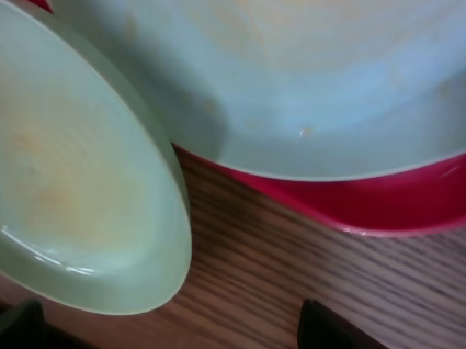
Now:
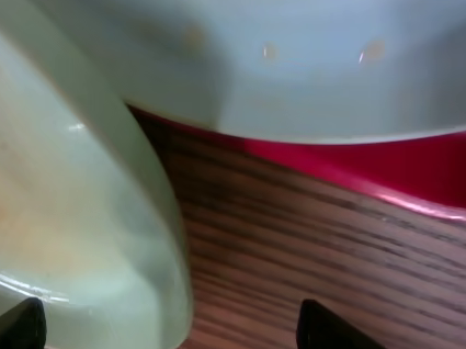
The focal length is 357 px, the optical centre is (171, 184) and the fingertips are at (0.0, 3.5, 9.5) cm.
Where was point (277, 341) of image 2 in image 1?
[239, 319]
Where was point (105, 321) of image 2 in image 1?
[116, 285]
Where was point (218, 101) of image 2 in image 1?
[220, 145]
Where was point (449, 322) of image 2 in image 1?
[354, 310]
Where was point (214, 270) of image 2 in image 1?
[200, 257]
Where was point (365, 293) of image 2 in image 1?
[302, 285]
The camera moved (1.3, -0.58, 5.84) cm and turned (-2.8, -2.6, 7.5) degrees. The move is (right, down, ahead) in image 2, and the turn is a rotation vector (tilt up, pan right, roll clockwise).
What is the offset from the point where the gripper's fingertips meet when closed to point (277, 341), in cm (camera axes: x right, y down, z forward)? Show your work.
Match in image 1: (239, 319)
Lens distortion: small
With the camera's turn undone = (239, 319) rotated by (2.8, 2.6, -7.5) degrees = (271, 290)
Shift in y = 290 − 341 = -51 px
Pixels from centre = 290 − 184 = 106 px
Depth = (focal length × move down − pixels from centre × move ahead) ÷ shift = (357 × (-0.58) − 106 × 5.84) ÷ (-51) = (-207.06 − 619.04) ÷ (-51) = -826.1 ÷ (-51) = 16.2 cm
Right of the camera = (x − centre x) × depth ÷ focal length = (277 − 171) × 16.2 ÷ 357 = 4.8 cm
Down from the camera = (y − centre y) × depth ÷ focal length = (341 − 184) × 16.2 ÷ 357 = 7.1 cm
From the fingertips = (right, down, depth) − fingertips = (4.8, 7.1, 16.2) − (0.0, 3.5, 9.5) = (4.8, 3.6, 6.7) cm
Is that point where the fingertips would close? no
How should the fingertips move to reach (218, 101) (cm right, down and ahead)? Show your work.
Match in image 1: (220, 145)
Lens distortion: small
With the camera's turn undone = (220, 145) rotated by (2.8, 2.6, -7.5) degrees = (230, 120)
Shift in y = 120 − 101 = 19 px
Pixels from centre = 120 − 184 = -64 px
Depth = (focal length × move down − pixels from centre × move ahead) ÷ shift = (357 × (-0.58) − (-64) × 5.84) ÷ 19 = (-207.06 − (-373.76)) ÷ 19 = 166.7 ÷ 19 = 8.8 cm
Right of the camera = (x − centre x) × depth ÷ focal length = (218 − 171) × 8.8 ÷ 357 = 1.2 cm
Down from the camera = (y − centre y) × depth ÷ focal length = (101 − 184) × 8.8 ÷ 357 = -2.0 cm
From the fingertips = (right, down, depth) − fingertips = (1.2, -2.0, 8.8) − (0.0, 3.5, 9.5) = (1.2, -5.5, -0.7) cm
Is that point where the fingertips would close? no
